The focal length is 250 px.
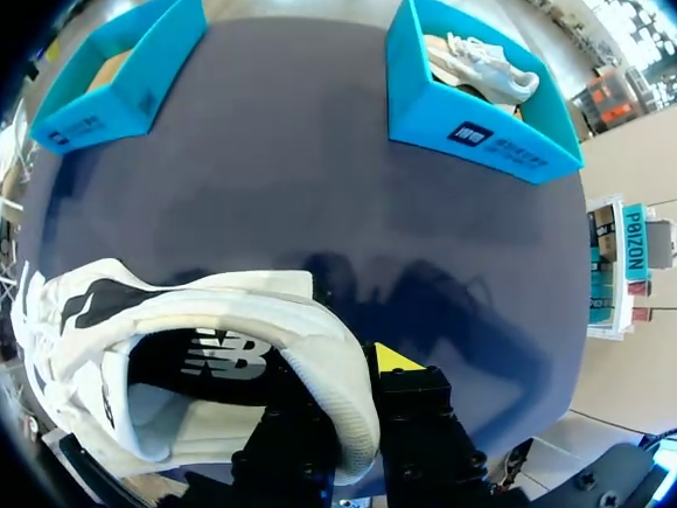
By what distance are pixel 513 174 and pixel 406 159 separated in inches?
9.49

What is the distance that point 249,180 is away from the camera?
311 millimetres

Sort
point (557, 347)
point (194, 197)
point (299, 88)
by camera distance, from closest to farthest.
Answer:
point (194, 197)
point (299, 88)
point (557, 347)

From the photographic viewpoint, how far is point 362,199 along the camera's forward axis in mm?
332

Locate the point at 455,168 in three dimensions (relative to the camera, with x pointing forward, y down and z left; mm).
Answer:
(362, -145, -195)

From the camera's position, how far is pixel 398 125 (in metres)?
0.308

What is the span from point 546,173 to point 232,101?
22.97 inches

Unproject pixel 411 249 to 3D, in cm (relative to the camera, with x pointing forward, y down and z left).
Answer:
(33.7, -0.7, -10.3)

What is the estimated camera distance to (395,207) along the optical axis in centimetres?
33.8

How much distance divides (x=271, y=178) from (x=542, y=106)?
0.597 m

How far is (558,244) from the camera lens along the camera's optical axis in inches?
15.66

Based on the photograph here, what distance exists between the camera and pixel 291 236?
0.314 m

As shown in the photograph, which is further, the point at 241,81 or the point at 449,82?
the point at 449,82

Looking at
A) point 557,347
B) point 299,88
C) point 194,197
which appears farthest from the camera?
point 557,347

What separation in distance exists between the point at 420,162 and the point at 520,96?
0.989ft

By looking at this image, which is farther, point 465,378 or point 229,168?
point 465,378

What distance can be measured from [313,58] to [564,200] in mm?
664

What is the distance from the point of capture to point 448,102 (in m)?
0.231

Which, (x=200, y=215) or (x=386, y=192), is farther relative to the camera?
(x=386, y=192)

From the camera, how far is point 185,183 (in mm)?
295

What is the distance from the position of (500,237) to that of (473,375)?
0.248 metres

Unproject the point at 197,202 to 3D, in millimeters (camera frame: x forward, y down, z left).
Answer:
(297, -70, 197)

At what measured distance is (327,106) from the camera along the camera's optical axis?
336 millimetres
